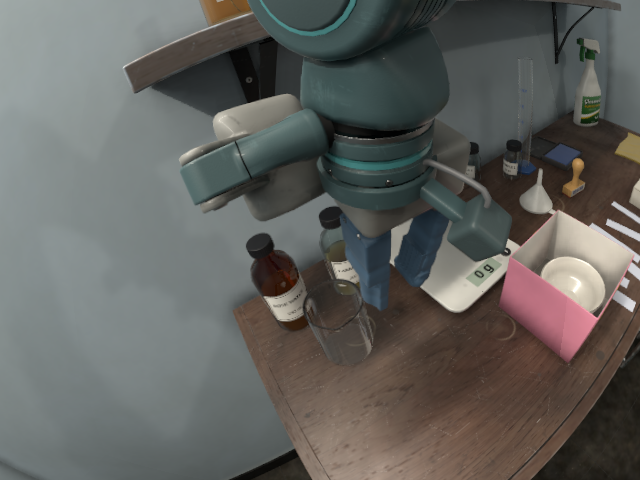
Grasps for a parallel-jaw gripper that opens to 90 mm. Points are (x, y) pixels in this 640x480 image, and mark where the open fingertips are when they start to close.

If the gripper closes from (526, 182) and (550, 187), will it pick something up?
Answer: Yes

